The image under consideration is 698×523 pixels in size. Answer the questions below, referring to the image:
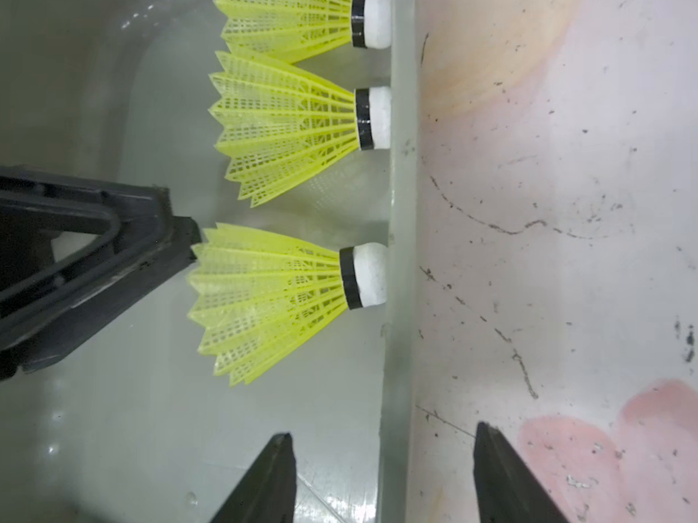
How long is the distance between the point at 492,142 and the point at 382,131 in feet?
0.164

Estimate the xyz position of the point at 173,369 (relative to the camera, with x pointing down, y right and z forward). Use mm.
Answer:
(55, -97, 223)

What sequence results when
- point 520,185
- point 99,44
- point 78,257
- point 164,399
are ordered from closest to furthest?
point 78,257 < point 520,185 < point 164,399 < point 99,44

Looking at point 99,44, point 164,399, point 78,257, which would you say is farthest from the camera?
point 99,44

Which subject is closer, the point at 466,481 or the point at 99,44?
the point at 466,481

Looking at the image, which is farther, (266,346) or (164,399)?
(164,399)

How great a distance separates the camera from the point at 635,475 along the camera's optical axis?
0.133 m

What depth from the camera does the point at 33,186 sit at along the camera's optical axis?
0.398ft

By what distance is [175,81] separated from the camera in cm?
24.2

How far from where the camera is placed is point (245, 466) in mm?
199

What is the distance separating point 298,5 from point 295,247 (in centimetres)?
10.0

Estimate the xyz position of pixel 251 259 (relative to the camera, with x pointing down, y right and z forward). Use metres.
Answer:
(-0.001, -0.040, 0.160)

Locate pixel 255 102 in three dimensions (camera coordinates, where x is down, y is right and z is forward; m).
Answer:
(-0.060, -0.037, 0.151)

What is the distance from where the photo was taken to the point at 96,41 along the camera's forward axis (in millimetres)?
258

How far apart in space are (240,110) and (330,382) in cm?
11.9

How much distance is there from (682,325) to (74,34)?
0.359 m

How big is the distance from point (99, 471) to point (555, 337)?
0.852 feet

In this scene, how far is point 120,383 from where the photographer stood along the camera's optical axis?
23.8cm

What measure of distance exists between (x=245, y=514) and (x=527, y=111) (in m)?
0.166

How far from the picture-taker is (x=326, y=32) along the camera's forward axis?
0.171m

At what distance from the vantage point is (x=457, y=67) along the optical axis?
17.1 cm

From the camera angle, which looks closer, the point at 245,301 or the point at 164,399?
the point at 245,301

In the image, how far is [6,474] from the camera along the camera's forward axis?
9.22 inches
